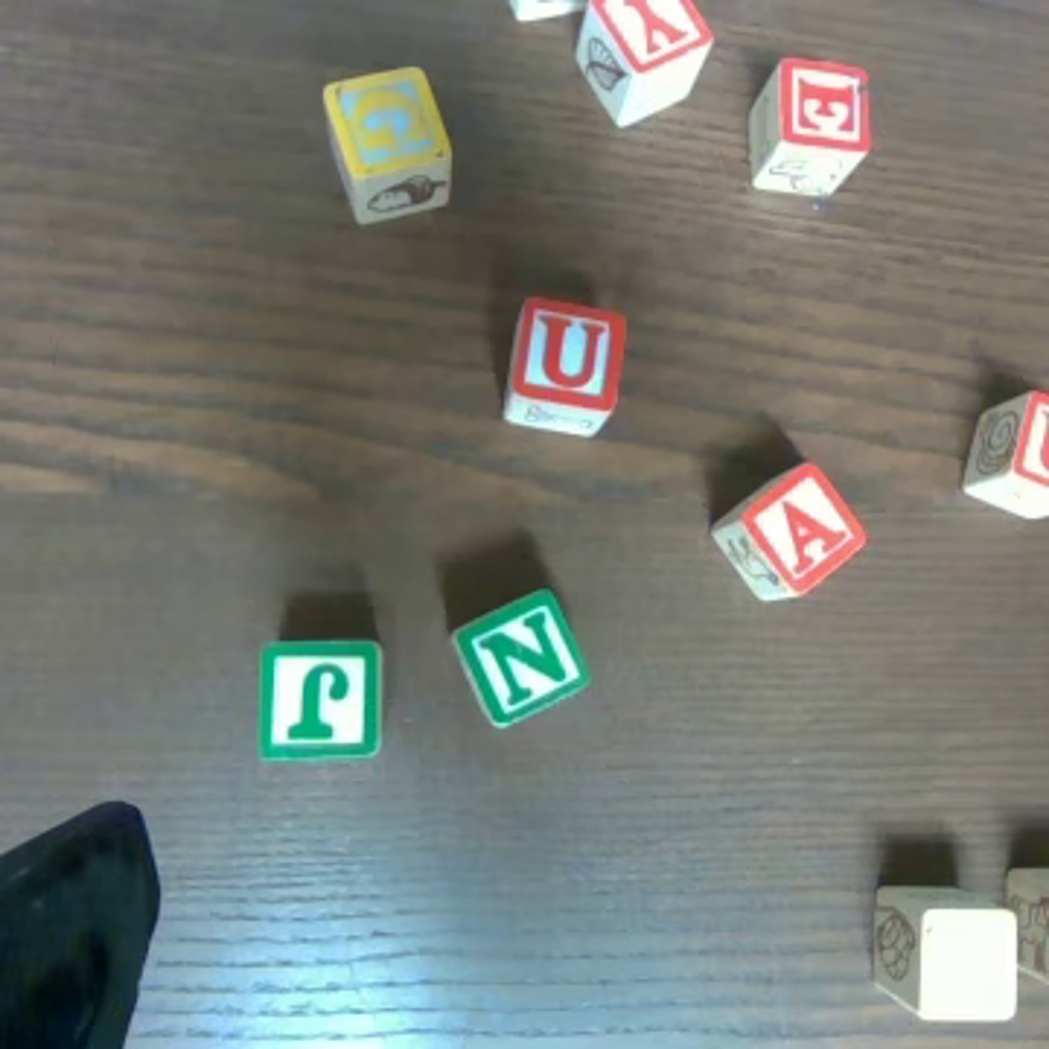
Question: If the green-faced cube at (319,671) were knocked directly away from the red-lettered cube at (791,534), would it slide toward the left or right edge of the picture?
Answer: Left

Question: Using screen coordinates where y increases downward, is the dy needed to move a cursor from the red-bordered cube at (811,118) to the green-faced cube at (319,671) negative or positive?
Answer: Positive

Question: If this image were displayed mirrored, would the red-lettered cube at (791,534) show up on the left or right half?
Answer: Left

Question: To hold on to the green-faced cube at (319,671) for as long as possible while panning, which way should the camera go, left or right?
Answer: Left

